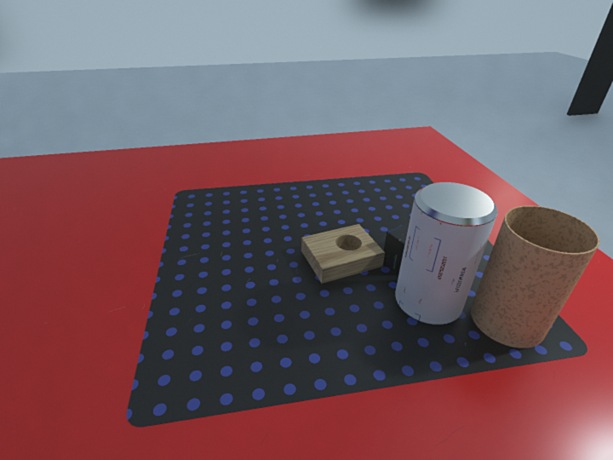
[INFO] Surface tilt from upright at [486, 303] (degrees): 0 deg
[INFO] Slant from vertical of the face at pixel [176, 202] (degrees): 88 deg
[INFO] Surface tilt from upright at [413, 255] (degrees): 0 deg
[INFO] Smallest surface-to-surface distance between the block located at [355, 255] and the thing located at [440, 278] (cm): 3.3 cm
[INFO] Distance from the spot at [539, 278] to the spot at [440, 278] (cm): 7.3 cm
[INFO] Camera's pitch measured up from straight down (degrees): 55 deg
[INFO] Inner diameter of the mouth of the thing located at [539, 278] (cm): 6.5 cm
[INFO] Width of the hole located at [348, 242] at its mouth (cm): 3.0 cm
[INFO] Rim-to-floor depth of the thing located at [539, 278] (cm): 10.4 cm
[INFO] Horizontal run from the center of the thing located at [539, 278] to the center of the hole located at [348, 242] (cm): 17.5 cm
